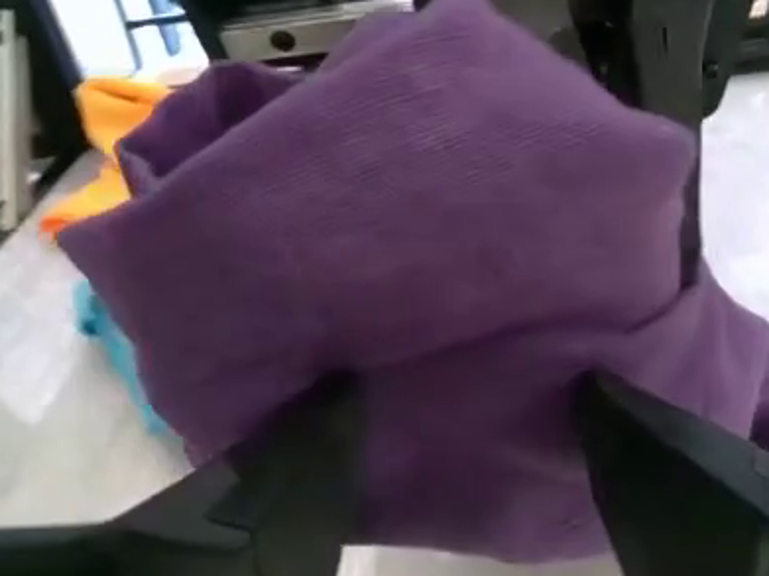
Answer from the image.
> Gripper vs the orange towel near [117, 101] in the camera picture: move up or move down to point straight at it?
up
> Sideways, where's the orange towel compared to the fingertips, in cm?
20.7 to the left
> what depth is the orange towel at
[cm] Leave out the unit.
41.9
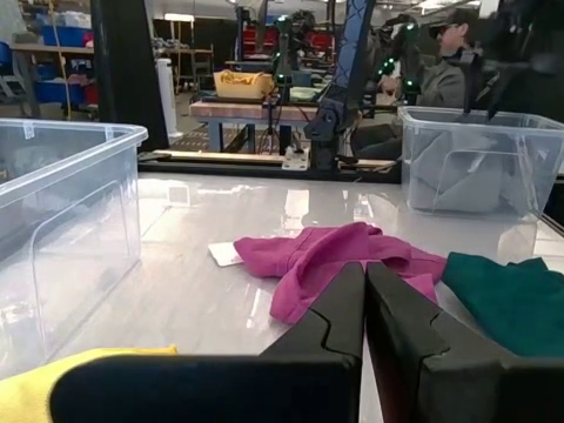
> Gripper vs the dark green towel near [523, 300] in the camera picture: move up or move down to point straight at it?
down
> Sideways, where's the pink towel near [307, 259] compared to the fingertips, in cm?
3.4 to the left
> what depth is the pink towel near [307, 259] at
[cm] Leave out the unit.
36.1
